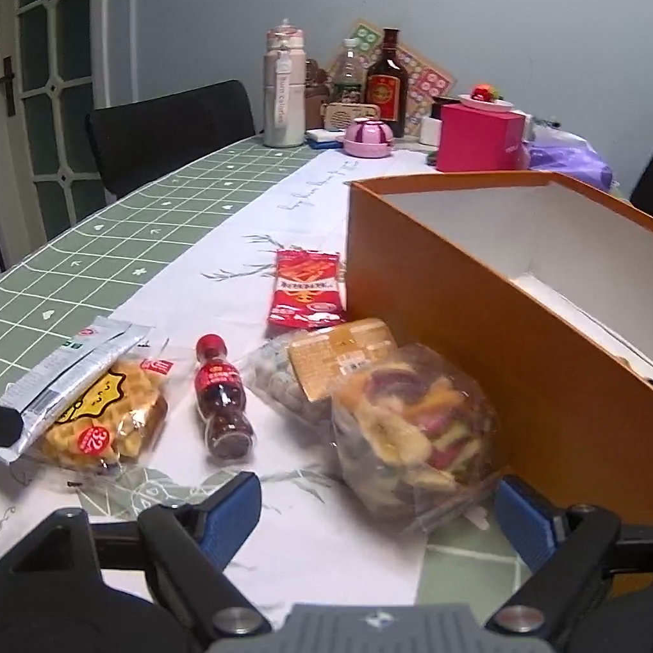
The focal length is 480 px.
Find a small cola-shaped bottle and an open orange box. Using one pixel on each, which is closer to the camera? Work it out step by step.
Small cola-shaped bottle: pixel (222, 404), depth: about 26.5 cm
Open orange box: pixel (516, 346), depth: about 21.3 cm
Depths: 21.3 < 26.5
Answer: open orange box
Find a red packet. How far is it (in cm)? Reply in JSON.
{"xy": [306, 288], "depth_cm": 39.7}
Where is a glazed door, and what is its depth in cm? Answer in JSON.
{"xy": [49, 96], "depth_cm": 119.5}
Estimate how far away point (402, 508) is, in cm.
22.3
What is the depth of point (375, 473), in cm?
22.2
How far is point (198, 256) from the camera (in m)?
0.46
